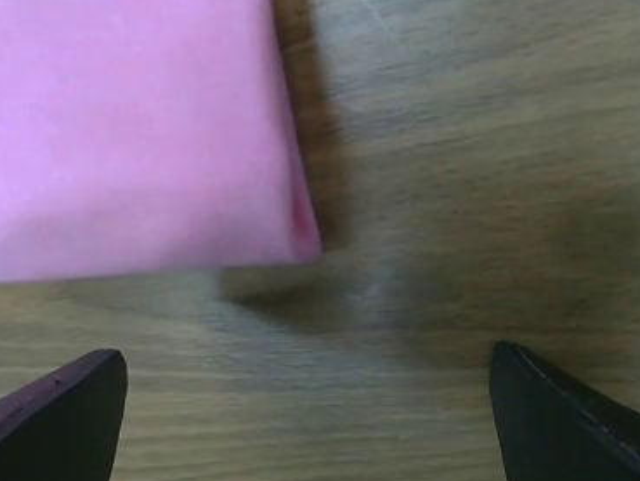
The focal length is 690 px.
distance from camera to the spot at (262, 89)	14.2 centimetres
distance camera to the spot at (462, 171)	14.1 centimetres
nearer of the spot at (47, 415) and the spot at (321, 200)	the spot at (47, 415)
